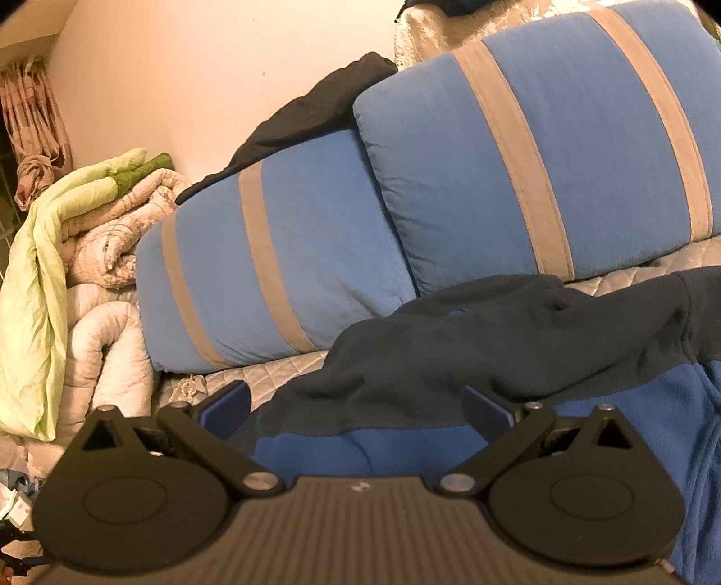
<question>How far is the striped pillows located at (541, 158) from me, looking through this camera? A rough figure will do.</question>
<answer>299 mm</answer>
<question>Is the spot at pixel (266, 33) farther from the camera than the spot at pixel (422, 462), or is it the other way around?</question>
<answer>the spot at pixel (266, 33)</answer>
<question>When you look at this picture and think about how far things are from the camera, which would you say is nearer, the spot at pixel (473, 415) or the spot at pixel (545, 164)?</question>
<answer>the spot at pixel (473, 415)</answer>
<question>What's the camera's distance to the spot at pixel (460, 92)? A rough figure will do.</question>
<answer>322 mm</answer>
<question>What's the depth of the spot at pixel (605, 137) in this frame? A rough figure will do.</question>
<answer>256 mm</answer>
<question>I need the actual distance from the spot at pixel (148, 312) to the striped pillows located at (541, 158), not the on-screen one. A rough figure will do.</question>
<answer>720 mm</answer>
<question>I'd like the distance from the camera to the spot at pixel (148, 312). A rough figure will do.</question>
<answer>592 mm</answer>
